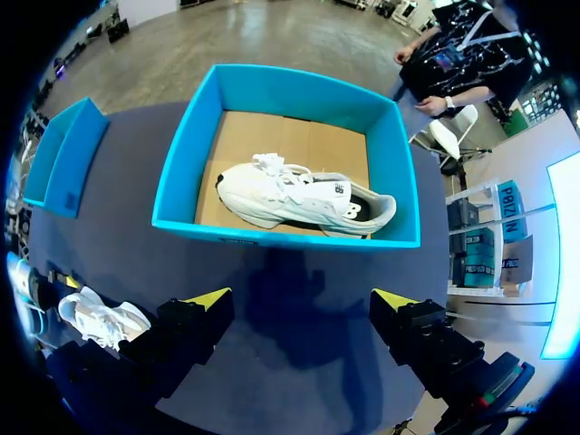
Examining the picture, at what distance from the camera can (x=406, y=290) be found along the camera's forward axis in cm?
39.4

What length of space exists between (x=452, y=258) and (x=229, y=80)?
1.678 m

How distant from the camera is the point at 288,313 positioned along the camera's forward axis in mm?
326

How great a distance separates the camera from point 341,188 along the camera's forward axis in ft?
0.852

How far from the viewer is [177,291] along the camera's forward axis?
284mm

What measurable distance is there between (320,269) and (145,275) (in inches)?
13.91

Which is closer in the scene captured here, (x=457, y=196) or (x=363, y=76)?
(x=457, y=196)

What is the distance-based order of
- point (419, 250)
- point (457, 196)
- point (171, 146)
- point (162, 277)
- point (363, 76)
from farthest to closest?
point (363, 76)
point (457, 196)
point (419, 250)
point (162, 277)
point (171, 146)

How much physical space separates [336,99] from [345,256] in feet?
1.064

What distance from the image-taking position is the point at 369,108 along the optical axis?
13.37 inches

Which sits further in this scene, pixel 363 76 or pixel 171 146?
pixel 363 76

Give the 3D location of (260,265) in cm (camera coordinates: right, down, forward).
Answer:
(-7.5, 7.7, 33.1)

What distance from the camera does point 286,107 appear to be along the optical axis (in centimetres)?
36.1

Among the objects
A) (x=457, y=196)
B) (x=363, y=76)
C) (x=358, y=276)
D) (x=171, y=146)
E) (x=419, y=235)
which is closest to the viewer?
(x=171, y=146)

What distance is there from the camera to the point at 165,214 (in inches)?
7.77

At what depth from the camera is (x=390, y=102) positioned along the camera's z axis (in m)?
0.310

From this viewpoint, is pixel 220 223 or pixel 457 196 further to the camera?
pixel 457 196

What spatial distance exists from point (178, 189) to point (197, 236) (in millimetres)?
73

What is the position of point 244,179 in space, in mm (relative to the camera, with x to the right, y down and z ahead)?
(-90, -66, 280)

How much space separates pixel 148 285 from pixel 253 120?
41.2cm

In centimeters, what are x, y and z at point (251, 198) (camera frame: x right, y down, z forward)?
(-7.6, -3.6, 27.7)

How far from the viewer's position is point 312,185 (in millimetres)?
269

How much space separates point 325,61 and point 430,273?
7.471 feet
